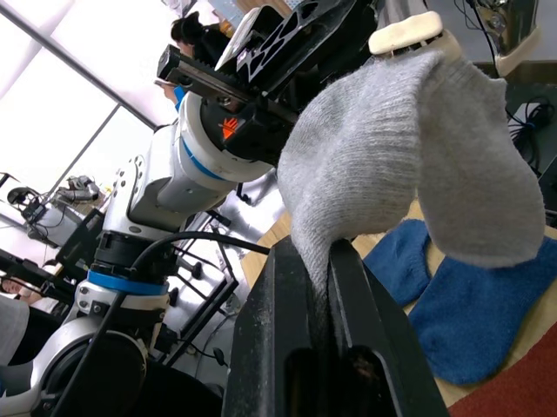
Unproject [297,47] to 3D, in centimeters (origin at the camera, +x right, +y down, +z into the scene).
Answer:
(0.7, -6.1, 13.1)

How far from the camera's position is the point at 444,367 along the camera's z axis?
0.261 metres

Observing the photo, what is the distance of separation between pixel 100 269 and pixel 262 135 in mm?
181

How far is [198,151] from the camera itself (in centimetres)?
20.2

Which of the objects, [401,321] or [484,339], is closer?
[401,321]

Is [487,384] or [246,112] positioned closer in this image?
[246,112]

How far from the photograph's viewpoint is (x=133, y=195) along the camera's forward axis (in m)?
0.256

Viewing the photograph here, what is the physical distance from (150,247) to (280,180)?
0.554 ft

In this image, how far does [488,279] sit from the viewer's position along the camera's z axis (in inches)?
10.83

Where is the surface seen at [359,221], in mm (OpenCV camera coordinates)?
(19, 4, 81)

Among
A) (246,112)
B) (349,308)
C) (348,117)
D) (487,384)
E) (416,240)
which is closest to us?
(349,308)

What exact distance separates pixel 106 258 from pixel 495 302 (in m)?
0.301

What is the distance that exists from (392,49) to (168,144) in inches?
6.65

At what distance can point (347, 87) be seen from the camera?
106mm

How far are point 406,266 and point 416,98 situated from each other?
0.292 metres

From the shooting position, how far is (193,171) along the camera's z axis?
8.51 inches

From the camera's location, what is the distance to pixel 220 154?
0.204 meters

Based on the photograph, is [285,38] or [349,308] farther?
[285,38]

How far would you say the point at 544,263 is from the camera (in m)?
0.259

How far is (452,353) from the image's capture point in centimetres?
26.2

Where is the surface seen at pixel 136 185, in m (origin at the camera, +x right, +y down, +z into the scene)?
(-0.107, -0.015, 0.256)

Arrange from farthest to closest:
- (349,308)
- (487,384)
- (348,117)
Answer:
1. (487,384)
2. (348,117)
3. (349,308)

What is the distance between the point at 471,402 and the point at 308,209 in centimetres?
23.6
